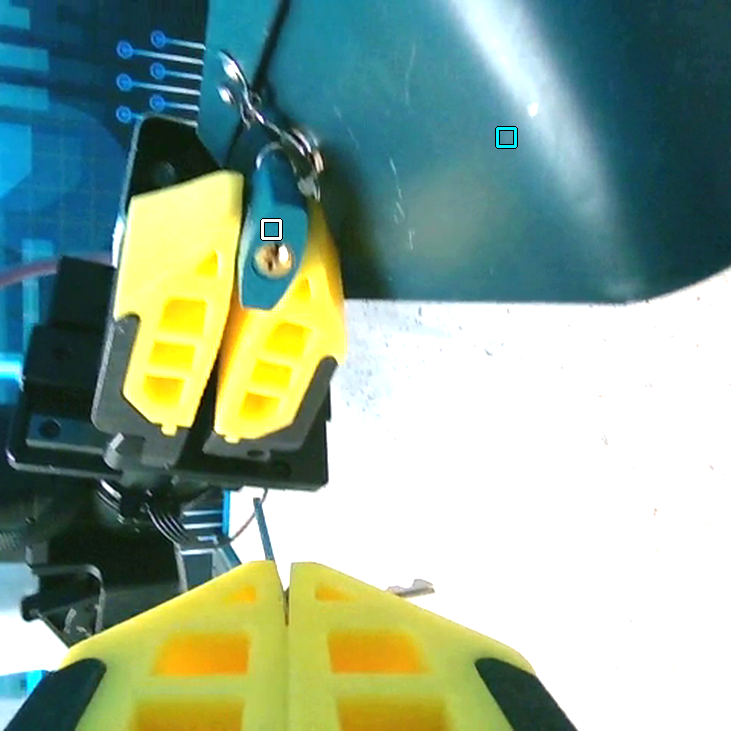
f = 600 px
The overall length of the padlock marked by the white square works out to 0.033 metres.
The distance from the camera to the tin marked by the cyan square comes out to 0.074 metres.
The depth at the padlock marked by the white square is 0.117 metres.
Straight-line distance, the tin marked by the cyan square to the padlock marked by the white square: 0.052 metres.
